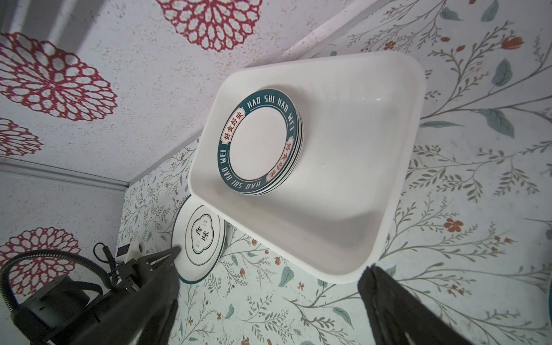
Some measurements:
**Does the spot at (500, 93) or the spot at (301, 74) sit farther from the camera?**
the spot at (301, 74)

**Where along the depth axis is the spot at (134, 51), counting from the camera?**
37.2 centimetres

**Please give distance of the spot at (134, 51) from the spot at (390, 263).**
53.5 centimetres

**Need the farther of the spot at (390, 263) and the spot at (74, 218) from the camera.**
the spot at (74, 218)

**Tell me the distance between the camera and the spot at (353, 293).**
24.2 centimetres

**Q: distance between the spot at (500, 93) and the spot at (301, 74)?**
23.6 centimetres

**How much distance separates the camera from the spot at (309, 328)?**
25.9 centimetres

